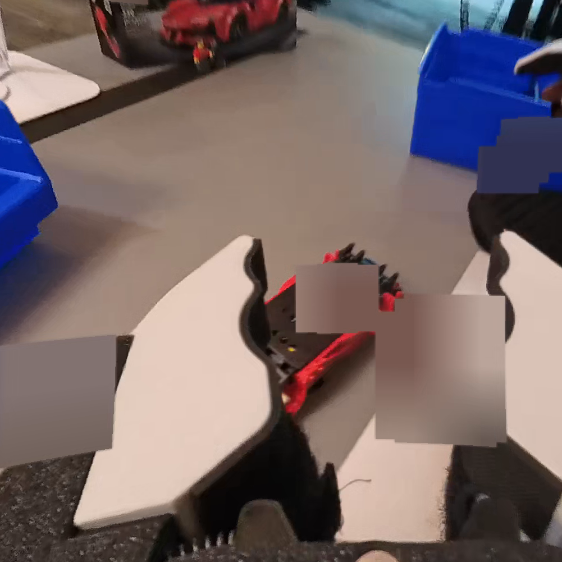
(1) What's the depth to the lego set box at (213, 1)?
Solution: approx. 63.4 centimeters
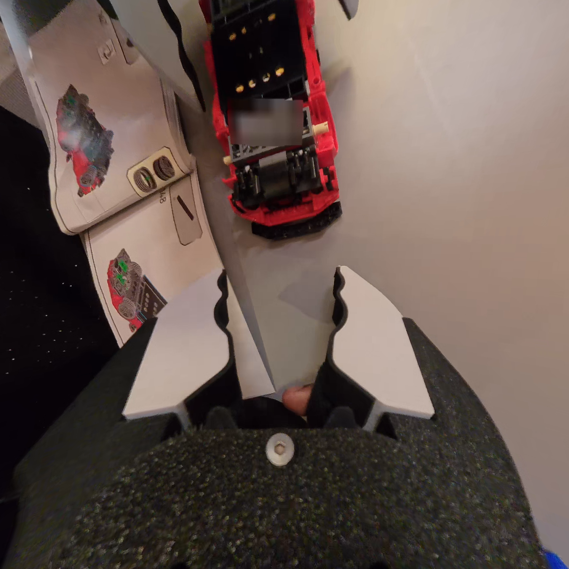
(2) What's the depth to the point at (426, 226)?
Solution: approx. 14.7 centimeters
